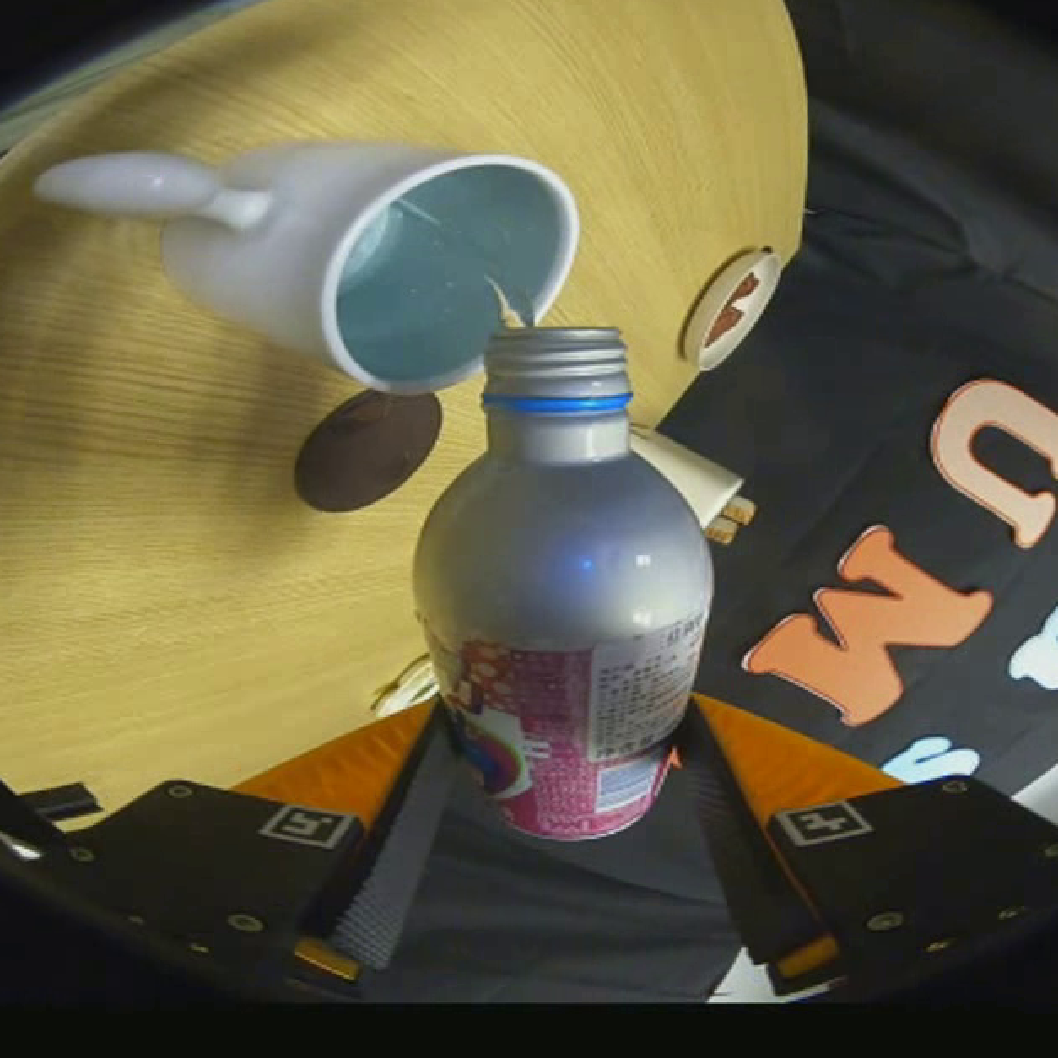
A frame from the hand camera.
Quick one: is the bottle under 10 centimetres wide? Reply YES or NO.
YES
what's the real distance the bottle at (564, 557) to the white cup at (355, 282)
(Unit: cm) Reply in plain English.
Just about 13.3 centimetres.
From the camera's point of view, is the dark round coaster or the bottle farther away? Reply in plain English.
I think the dark round coaster.
